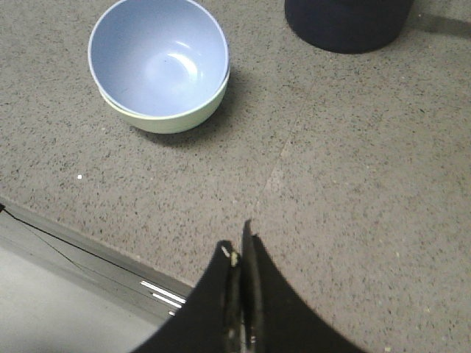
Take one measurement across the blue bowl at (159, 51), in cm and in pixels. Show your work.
Physical size ≈ 13.2 cm
Opposite edges: (88, 58), (228, 58)
Size in the image = 228 − 88 = 140 px
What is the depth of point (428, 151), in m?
0.373
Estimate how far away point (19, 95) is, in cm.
42.9
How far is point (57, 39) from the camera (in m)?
0.481
